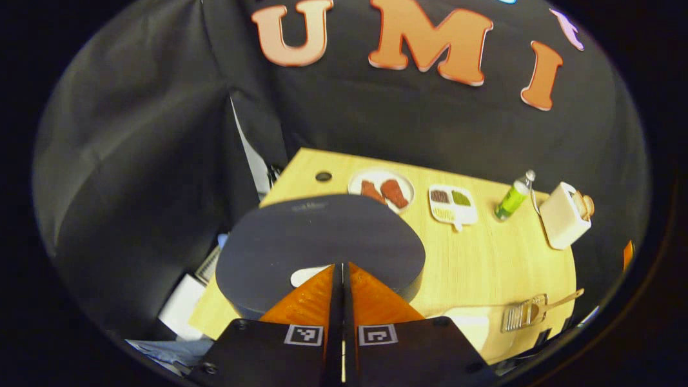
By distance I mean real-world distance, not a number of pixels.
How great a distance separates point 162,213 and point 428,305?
3.042ft

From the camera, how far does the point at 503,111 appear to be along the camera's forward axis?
0.487 metres

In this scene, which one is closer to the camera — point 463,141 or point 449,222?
point 449,222

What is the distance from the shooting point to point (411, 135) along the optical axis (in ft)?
2.218

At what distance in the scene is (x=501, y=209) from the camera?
488 millimetres

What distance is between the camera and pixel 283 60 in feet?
1.905

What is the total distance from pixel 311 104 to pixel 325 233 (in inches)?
26.56

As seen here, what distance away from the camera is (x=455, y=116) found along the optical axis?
56.8 centimetres

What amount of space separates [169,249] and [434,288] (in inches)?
39.69

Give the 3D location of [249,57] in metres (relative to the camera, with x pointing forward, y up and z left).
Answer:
(0.618, 0.646, 0.398)

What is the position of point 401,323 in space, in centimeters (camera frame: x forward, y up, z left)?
(6.6, -6.1, -2.4)

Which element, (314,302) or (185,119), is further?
(185,119)

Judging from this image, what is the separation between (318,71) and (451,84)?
44.4 cm

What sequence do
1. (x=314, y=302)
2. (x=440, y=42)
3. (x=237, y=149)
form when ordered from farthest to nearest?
1. (x=237, y=149)
2. (x=440, y=42)
3. (x=314, y=302)

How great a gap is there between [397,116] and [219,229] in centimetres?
114.6

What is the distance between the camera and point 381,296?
0.328 feet

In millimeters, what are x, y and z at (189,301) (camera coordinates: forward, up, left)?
(671, -631, 756)

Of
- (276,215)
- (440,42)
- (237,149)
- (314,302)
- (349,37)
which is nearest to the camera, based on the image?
(314,302)

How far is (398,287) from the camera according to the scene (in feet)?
0.442

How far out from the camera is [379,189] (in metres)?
0.589

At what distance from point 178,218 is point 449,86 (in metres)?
1.187

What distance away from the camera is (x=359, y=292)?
0.344ft

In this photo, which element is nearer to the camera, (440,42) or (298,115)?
(440,42)
